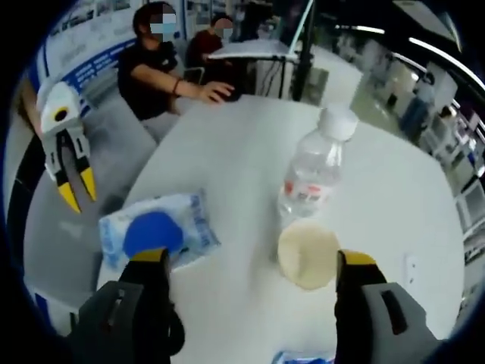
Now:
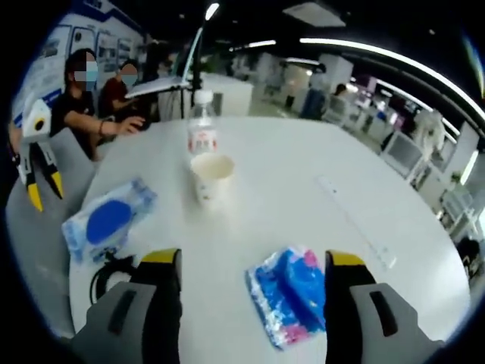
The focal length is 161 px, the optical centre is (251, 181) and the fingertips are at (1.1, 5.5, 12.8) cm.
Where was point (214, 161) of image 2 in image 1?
[314, 237]
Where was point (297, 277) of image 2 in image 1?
out of view
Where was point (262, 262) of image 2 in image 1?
[296, 356]
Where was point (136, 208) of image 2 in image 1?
[189, 239]
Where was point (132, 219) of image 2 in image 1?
[181, 255]
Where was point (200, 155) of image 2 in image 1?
[299, 221]
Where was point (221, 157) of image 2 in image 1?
[326, 235]
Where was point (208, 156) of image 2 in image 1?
[309, 228]
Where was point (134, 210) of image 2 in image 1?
[186, 242]
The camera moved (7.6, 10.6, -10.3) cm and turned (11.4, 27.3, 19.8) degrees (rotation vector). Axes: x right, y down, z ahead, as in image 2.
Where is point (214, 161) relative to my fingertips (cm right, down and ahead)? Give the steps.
Match in image 1: (314, 237)
Lens distortion: small
With the camera's turn undone = (314, 237) rotated by (-11.4, -27.3, -19.8) degrees = (257, 256)
Shift in y = 256 - 161 = 95 px
Pixels from centre = 256 - 181 = 75 px
Depth = (focal length × move down - pixels from centre × move ahead) / shift = (161 × 10.6 - 75 × (-10.3)) / 95 = (1706.6 - (-772.5)) / 95 = 2479.1 / 95 = 26.1 cm
Right of the camera ≈ -6.1 cm
Down from the camera ≈ -3.4 cm
Offset = (right, down, depth) - fingertips = (-6.1, -3.4, 26.1) - (1.1, 5.5, 12.8) = (-7.2, -8.9, 13.3) cm
Would the fingertips close on that exact spot? no
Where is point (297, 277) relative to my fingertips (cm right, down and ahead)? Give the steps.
Match in image 1: out of view, so can't triangulate
Estimated depth ≈ 17.2 cm
Right of the camera ≈ 5.9 cm
Down from the camera ≈ 12.2 cm
Offset = (right, down, depth) - fingertips = (5.9, 12.2, 17.2) - (1.1, 5.5, 12.8) = (4.8, 6.7, 4.4) cm
Would the fingertips close on that exact spot? no
